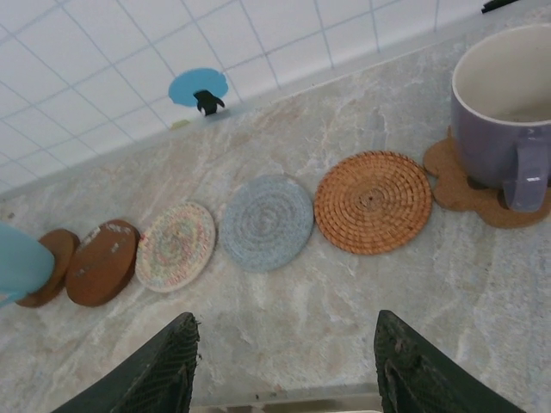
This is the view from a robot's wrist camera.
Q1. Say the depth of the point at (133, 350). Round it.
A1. 13 in

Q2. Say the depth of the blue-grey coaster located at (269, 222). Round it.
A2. 13 in

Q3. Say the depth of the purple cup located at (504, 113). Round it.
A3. 11 in

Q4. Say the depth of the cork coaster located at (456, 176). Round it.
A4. 11 in

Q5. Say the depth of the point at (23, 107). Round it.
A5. 19 in

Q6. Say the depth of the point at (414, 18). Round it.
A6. 16 in

